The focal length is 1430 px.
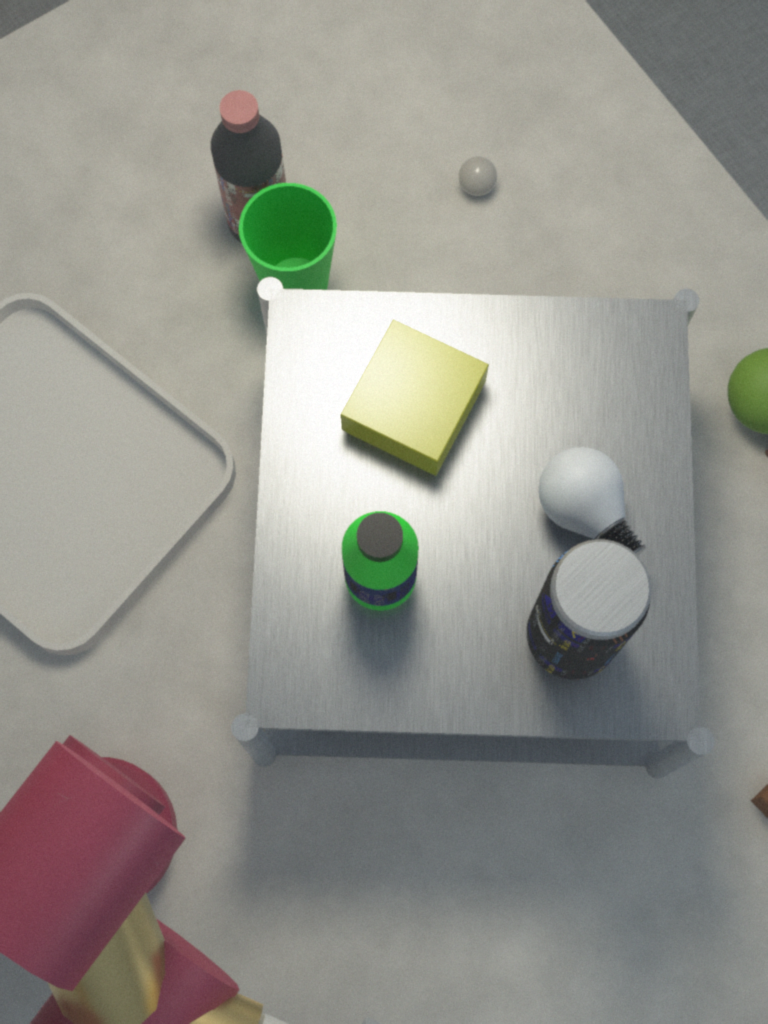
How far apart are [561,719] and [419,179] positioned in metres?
0.547

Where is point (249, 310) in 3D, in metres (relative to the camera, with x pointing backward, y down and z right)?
(-1.260, -0.178, -0.119)

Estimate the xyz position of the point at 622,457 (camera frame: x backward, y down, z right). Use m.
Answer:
(-1.046, -0.040, 0.175)

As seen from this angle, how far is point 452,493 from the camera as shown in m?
1.039

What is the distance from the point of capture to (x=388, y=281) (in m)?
1.267

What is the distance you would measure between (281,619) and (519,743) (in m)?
0.250

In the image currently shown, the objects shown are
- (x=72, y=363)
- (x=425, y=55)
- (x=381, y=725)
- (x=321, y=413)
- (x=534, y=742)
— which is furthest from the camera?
(x=425, y=55)

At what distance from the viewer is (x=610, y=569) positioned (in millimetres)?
869

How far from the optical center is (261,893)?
112.1cm

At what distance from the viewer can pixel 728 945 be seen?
3.638 feet

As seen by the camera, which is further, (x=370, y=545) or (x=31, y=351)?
(x=31, y=351)

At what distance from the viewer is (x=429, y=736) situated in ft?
3.761

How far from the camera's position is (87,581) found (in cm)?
118.8

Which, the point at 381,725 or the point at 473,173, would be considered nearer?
the point at 381,725

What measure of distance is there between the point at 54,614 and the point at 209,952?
0.300 m

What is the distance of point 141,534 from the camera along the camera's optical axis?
47.22 inches

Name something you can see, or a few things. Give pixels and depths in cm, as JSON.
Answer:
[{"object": "bottle", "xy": [380, 560], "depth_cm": 92.0}, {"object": "tray", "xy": [90, 477], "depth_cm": 121.4}]

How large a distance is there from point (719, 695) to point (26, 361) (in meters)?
0.654
